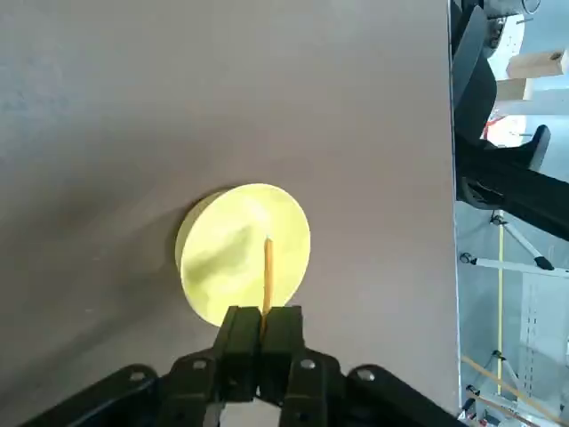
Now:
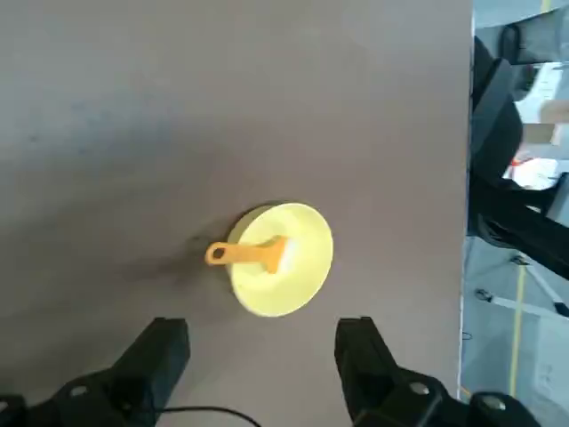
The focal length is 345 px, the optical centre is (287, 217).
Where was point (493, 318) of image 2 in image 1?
[478, 280]
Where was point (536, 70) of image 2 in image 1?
[501, 26]
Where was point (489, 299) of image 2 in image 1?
[473, 261]
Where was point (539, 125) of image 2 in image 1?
[510, 81]
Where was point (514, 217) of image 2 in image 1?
[499, 176]
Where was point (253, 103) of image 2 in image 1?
[188, 59]
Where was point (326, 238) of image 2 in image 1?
[300, 222]
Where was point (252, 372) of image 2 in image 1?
hidden
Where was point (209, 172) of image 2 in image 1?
[139, 153]
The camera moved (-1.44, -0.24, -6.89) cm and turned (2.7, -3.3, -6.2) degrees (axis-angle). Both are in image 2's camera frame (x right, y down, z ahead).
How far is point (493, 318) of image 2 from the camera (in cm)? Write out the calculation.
Same point in image 1: (478, 280)
Lens distortion: small
With the camera's turn undone = (478, 280) rotated by (-2.7, 3.3, 6.2) degrees = (498, 322)
Parallax in x = 498 - 493 = 5 px, too small to triangulate
Depth by eye ≈ 239.7 cm
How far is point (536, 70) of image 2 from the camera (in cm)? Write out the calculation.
Same point in image 1: (501, 26)
Lens distortion: small
With the camera's turn undone = (501, 26) rotated by (-2.7, 3.3, 6.2) degrees = (543, 65)
Parallax in x = 543 - 536 = 7 px, too small to triangulate
Depth by eye ≈ 182.5 cm
